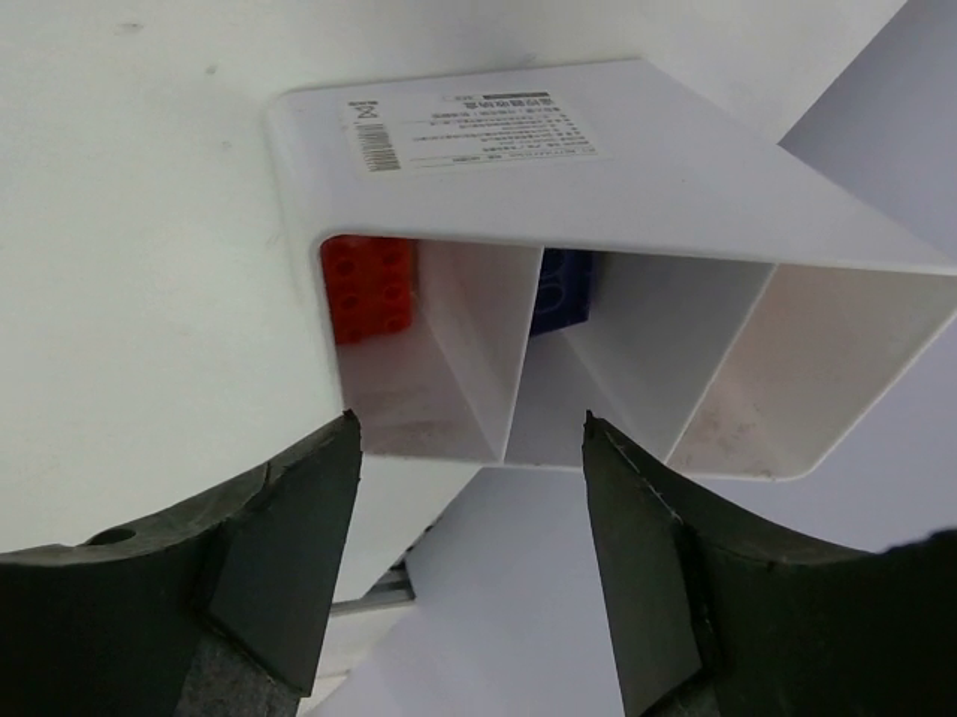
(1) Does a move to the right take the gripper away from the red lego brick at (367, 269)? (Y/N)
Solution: Y
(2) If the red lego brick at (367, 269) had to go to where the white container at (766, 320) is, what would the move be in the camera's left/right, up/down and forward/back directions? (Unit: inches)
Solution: 5.4 inches to the right; 0.7 inches down; 0.1 inches back
